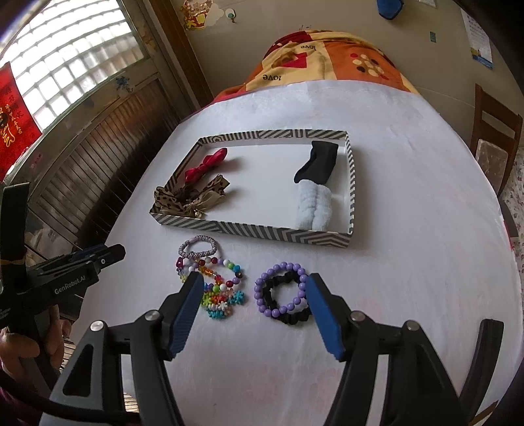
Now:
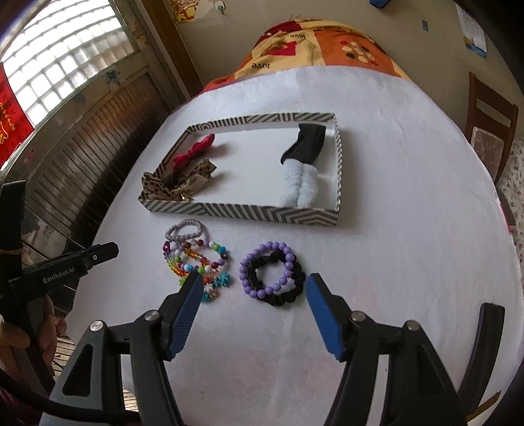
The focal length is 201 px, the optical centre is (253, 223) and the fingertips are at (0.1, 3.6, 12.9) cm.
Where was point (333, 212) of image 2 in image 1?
[346, 235]
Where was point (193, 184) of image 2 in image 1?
[206, 201]
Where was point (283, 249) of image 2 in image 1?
[297, 270]
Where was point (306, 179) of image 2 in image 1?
[321, 201]
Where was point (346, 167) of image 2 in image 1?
[358, 188]
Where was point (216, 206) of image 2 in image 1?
[231, 225]
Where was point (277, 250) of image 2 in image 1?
[291, 270]
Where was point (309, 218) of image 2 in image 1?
[323, 239]
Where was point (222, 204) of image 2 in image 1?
[237, 224]
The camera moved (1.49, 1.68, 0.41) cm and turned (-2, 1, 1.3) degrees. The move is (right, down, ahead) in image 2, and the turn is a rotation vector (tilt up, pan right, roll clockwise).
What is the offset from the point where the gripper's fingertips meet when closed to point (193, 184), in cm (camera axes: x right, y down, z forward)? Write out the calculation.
Match in image 1: (206, 201)
Lens distortion: too large to triangulate
Estimated depth ≈ 31.8 cm
Right of the camera ≈ -9.8 cm
Down from the camera ≈ -6.4 cm
From the fingertips = (right, down, depth) - fingertips = (-9.8, -6.4, 31.8) - (0.1, 3.6, 12.9) = (-9.9, -10.0, 18.9) cm
Between the fingers? no
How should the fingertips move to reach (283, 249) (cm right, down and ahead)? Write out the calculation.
Match in image 1: (297, 270)
Lens distortion: too large to triangulate
Estimated depth ≈ 22.3 cm
Right of the camera = (x - centre x) * depth / focal length = (283 - 253) * 22.3 / 201 = 3.3 cm
Down from the camera = (y - centre y) * depth / focal length = (249 - 223) * 22.3 / 201 = 2.9 cm
From the fingertips = (right, down, depth) - fingertips = (3.3, 2.9, 22.3) - (0.1, 3.6, 12.9) = (3.2, -0.7, 9.4) cm
Between the fingers? no
